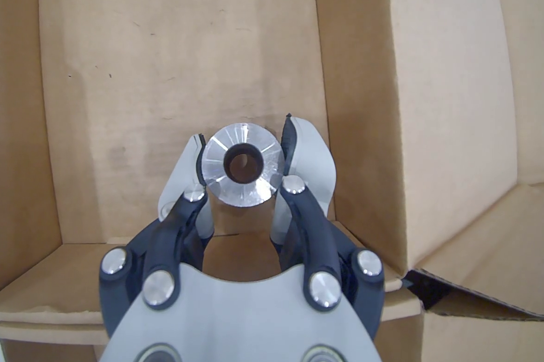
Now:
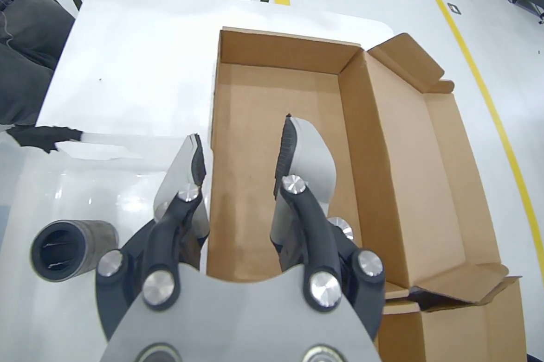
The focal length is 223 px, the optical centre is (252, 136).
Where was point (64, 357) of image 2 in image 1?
out of view
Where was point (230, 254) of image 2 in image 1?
[92, 209]
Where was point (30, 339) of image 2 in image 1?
out of view
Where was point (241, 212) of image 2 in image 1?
[99, 140]
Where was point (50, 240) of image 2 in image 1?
out of view
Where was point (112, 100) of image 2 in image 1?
out of view
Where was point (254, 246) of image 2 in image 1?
[130, 194]
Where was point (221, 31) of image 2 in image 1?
out of view
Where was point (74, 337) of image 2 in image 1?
out of view
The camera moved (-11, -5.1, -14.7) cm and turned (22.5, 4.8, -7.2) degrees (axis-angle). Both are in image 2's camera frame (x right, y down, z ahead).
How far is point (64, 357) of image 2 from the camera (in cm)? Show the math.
Same point in image 1: out of view, so can't triangulate
Depth by eye ≈ 20.7 cm
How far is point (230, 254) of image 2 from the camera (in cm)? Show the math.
Same point in image 1: (92, 209)
Lens distortion: small
Corrected for the turn = (92, 209) rotated by (-22.5, -4.8, 7.2) degrees = (0, 307)
Disparity in x = 0 − 230 = -230 px
Pixels from centre = 0 − 252 = -252 px
Depth = (focal length × move right − pixels from centre × move ahead) / disparity = (223 × (-11) − (-252) × (-14.7)) / (-230) = (-2453 − 3704.4) / (-230) = -6157.4 / (-230) = 26.8 cm
